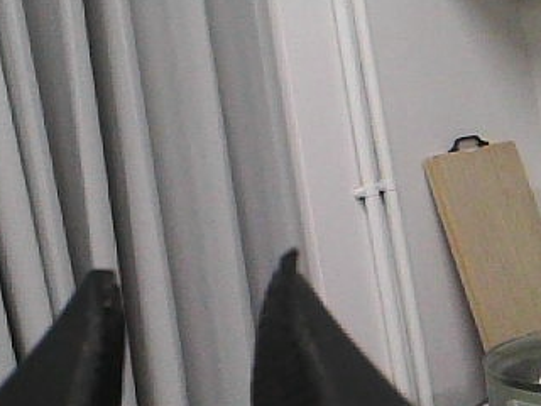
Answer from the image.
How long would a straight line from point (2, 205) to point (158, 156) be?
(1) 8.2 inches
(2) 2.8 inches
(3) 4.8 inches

1

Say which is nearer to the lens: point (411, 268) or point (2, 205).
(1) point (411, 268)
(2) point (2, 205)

2

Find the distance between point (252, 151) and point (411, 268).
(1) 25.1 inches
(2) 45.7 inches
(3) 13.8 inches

3

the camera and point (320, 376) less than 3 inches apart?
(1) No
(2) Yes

1

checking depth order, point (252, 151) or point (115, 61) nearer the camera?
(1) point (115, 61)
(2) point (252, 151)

1

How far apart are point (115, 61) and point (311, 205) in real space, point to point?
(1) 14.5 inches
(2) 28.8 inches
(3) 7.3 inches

1

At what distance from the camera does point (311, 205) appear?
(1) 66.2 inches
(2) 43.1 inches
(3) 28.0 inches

2

